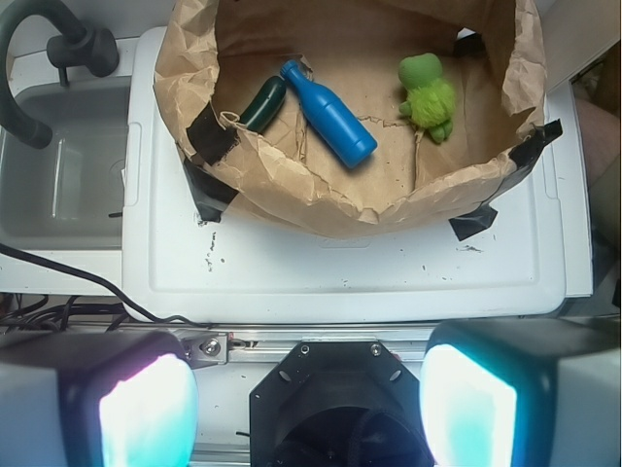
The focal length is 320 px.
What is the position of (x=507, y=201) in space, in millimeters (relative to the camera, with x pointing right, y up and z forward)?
(201, 35, 294)

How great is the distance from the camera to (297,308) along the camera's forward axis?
0.940ft

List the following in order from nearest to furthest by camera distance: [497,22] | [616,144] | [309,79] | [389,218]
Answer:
[389,218]
[497,22]
[309,79]
[616,144]

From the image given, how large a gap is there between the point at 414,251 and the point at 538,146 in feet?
0.460

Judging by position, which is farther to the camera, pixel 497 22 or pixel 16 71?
pixel 16 71

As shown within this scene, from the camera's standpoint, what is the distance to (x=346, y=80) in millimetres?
307

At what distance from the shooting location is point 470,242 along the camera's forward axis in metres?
0.291

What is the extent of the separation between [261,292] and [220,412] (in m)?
0.114

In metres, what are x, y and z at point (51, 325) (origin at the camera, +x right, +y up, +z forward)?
(-0.236, -0.084, 0.294)

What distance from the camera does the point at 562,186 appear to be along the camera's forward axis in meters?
0.295

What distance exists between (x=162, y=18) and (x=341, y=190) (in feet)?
0.828

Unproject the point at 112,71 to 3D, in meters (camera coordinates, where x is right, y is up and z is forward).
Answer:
(-0.191, 0.174, 0.319)

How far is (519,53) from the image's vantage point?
0.633 ft

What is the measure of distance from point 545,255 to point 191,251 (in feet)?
1.089

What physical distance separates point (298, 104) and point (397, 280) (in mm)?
187

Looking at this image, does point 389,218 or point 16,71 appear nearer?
point 389,218

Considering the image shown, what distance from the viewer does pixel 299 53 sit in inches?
12.11

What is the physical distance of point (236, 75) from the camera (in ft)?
1.005

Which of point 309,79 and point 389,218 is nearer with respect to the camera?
point 389,218

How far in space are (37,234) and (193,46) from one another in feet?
0.826

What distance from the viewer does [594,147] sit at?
421 millimetres

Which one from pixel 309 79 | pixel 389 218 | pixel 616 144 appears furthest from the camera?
pixel 616 144

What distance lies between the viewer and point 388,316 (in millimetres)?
284
